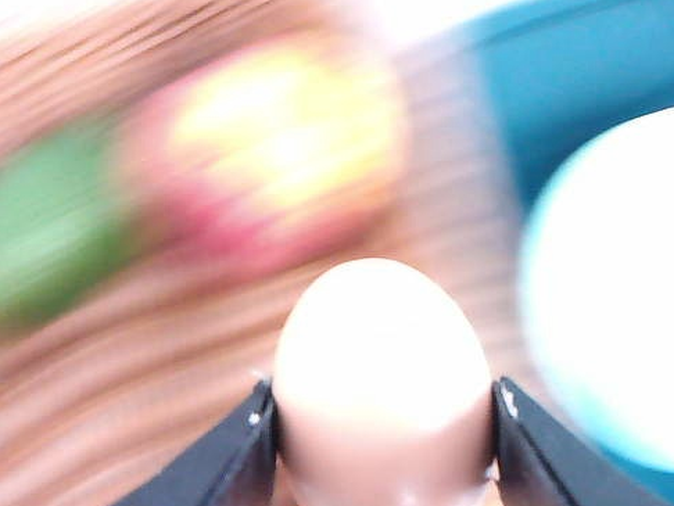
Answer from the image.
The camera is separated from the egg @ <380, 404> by 10 centimeters.
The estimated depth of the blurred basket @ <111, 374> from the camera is 26 centimeters.
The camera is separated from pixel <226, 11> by 24 centimeters.
